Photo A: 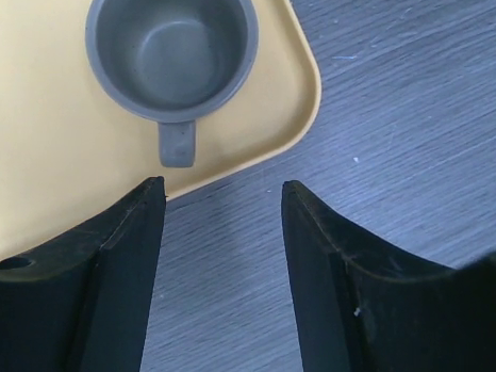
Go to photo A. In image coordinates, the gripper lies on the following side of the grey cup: right.
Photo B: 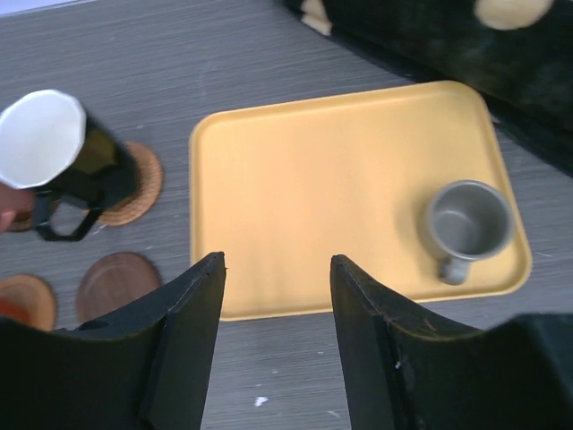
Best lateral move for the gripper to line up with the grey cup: right.
